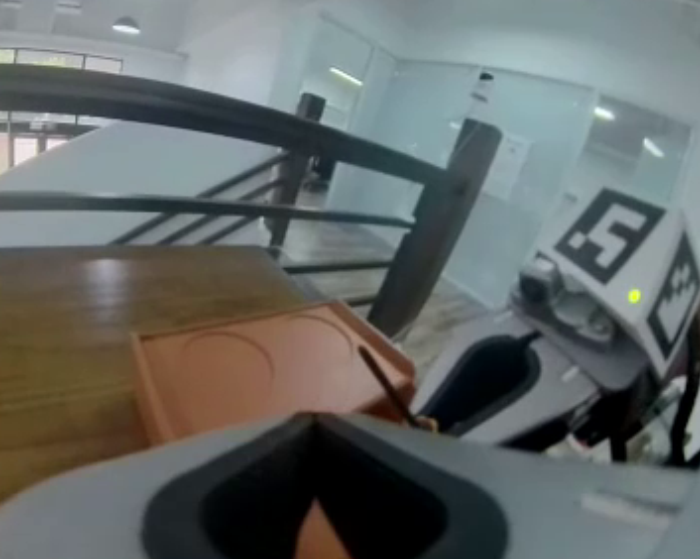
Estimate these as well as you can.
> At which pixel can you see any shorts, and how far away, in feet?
no shorts visible
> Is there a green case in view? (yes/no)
no
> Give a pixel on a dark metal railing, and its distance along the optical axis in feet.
(246, 131), 1.8 feet
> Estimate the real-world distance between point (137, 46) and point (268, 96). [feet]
15.0 feet
